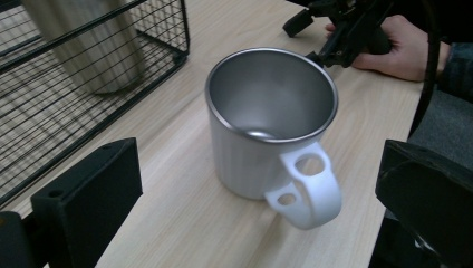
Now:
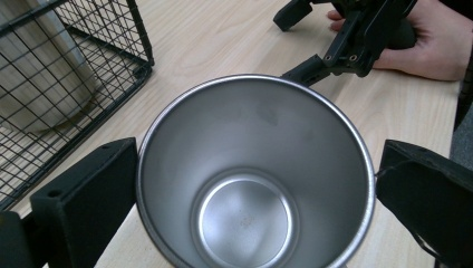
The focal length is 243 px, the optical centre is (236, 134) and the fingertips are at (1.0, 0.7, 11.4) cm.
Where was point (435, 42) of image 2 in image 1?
[403, 50]
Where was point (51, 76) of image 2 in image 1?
[119, 55]
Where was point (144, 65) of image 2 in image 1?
[181, 54]
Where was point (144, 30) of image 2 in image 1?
[188, 26]
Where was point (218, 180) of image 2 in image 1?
[240, 131]
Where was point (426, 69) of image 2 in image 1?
[397, 70]
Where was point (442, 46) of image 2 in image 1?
[408, 53]
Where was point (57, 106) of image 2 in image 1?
[118, 78]
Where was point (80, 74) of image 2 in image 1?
[137, 56]
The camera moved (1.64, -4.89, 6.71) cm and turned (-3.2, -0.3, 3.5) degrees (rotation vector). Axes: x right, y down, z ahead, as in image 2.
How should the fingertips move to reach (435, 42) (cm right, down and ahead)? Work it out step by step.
Match in image 1: (403, 50)
Lens distortion: small
With the camera's turn undone = (403, 50) rotated by (3.2, 0.3, -3.5) degrees = (403, 24)
Disparity in x = 403 − 435 = -32 px
Pixels from centre = 403 − 236 = 167 px
Depth = (focal length × move right − pixels from centre × move ahead) ÷ disparity = (243 × 1.64 − 167 × 6.71) ÷ (-32) = (398.52 − 1120.57) ÷ (-32) = -722.05 ÷ (-32) = 22.6 cm
Right of the camera ≈ 18.7 cm
Down from the camera ≈ -8.5 cm
From the fingertips = (right, down, depth) − fingertips = (18.7, -8.5, 22.6) − (1.0, 0.7, 11.4) = (17.7, -9.2, 11.2) cm
Between the fingers? no
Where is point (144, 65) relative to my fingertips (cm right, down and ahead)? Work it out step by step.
Match in image 1: (181, 54)
Lens distortion: small
With the camera's turn undone = (181, 54) rotated by (3.2, 0.3, -3.5) degrees = (176, 42)
Disparity in x = 176 − 144 = 32 px
Pixels from centre = 176 − 236 = -60 px
Depth = (focal length × move right − pixels from centre × move ahead) ÷ disparity = (243 × 1.64 − (-60) × 6.71) ÷ 32 = (398.52 − (-402.6)) ÷ 32 = 801.12 ÷ 32 = 25.0 cm
Right of the camera = (x − centre x) × depth ÷ focal length = (144 − 236) × 25.0 ÷ 243 = -9.5 cm
Down from the camera = (y − centre y) × depth ÷ focal length = (65 − 134) × 25.0 ÷ 243 = -7.1 cm
From the fingertips = (right, down, depth) − fingertips = (-9.5, -7.1, 25.0) − (1.0, 0.7, 11.4) = (-10.5, -7.8, 13.6) cm
Between the fingers? no
